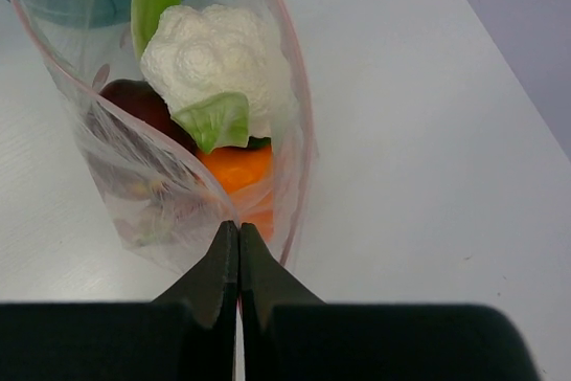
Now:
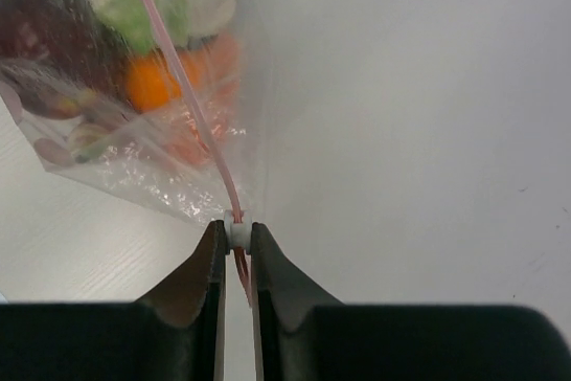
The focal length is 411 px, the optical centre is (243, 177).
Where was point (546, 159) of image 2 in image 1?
[488, 230]
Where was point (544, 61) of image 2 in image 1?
[485, 139]
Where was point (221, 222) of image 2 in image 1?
on the gripper
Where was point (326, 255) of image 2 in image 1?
hidden
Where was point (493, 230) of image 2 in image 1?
[441, 297]
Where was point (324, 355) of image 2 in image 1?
on the gripper
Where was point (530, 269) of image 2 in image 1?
hidden
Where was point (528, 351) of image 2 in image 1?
on the gripper
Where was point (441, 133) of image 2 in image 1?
[394, 203]
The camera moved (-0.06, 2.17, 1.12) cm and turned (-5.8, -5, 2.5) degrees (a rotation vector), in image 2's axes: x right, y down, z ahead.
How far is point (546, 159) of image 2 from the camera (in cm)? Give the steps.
In image 1: (488, 230)
Lens distortion: small
Corrected for the turn = (488, 230) rotated by (5.8, 5, -2.5) degrees = (539, 178)
Parallax in y = 178 - 159 = 19 px
Pixels from centre = 178 - 177 = 1 px
Depth = (focal length * move down - pixels from centre * move ahead) / parallax = (411 * 2.17 - 1 * 1.12) / 19 = (891.87 - 1.12) / 19 = 890.75 / 19 = 46.9 cm
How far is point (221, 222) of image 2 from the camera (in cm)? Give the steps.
In image 1: it moves with the camera, so can't triangulate
Estimated depth ~ 14.4 cm
